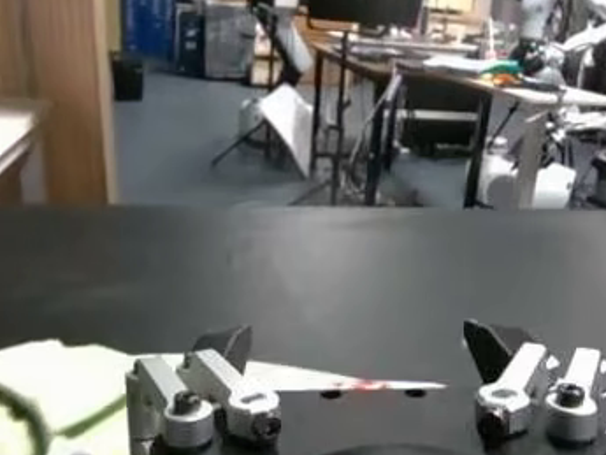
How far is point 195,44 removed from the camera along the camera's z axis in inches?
264.57

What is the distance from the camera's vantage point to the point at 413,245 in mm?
604

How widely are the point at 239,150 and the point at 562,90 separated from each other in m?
2.431

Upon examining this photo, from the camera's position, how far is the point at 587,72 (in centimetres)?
275.2

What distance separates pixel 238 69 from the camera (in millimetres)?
6300

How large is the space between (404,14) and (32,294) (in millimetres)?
3982

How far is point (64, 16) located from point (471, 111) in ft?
11.365

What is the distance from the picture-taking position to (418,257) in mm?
578

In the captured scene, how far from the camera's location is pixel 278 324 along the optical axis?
1.490 ft

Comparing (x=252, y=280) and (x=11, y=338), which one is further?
(x=252, y=280)

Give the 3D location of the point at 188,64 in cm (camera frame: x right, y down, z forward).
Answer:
(-133.0, -191.5, 676.1)

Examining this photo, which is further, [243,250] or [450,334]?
[243,250]

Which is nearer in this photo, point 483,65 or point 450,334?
point 450,334

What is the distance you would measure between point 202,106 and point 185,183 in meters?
2.076

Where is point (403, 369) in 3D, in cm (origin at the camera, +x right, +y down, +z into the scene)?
(7.1, 10.0, 40.9)

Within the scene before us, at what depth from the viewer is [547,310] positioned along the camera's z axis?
0.498m

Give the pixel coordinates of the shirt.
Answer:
(41,403)

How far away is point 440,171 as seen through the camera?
12.166ft
